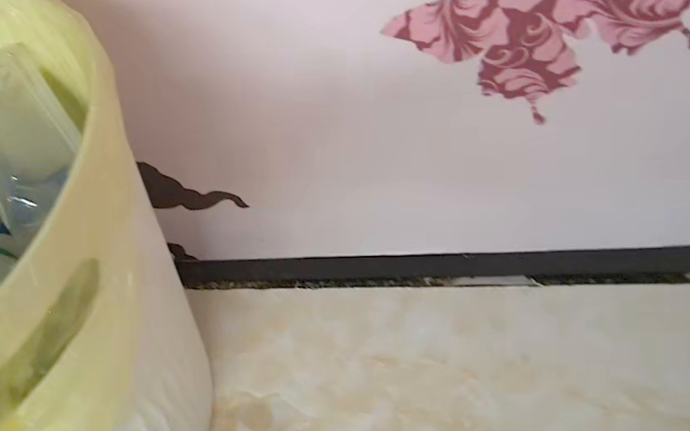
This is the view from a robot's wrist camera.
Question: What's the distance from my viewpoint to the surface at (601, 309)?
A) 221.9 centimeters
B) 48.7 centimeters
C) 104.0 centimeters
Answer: B) 48.7 centimeters

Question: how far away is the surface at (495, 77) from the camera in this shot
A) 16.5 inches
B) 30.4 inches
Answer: A) 16.5 inches

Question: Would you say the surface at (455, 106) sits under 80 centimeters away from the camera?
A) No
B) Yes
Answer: B) Yes

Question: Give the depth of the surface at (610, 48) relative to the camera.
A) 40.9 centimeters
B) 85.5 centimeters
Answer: A) 40.9 centimeters

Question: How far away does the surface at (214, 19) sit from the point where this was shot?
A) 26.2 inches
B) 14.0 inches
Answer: B) 14.0 inches

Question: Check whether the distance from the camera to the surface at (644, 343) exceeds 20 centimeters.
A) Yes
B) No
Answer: A) Yes

